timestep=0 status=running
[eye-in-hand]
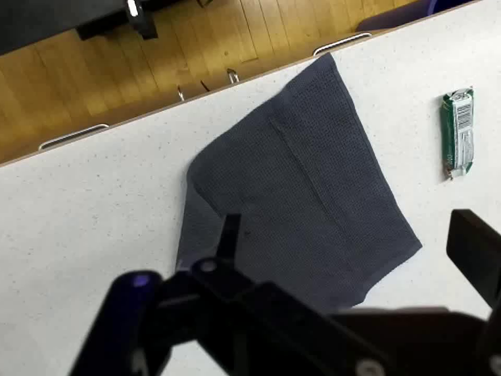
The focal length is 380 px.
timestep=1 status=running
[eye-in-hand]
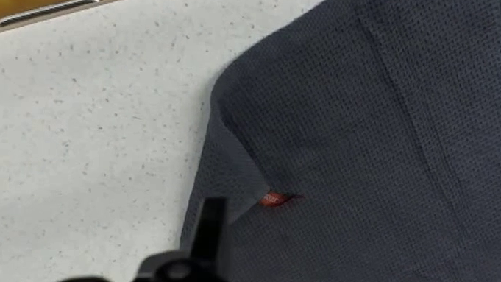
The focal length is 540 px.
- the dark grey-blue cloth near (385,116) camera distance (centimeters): 44.1
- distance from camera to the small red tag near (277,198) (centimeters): 46.5
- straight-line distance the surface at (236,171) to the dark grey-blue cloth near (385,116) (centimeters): 13.2
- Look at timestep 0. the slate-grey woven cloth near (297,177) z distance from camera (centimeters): 52.2
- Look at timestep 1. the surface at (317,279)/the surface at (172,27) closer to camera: surface at (172,27)
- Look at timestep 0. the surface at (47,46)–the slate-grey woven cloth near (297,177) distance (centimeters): 103.1
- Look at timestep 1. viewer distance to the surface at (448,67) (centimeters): 42.6
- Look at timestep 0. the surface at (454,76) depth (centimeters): 52.0
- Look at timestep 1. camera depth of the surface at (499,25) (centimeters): 41.6
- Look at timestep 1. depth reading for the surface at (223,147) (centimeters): 41.6
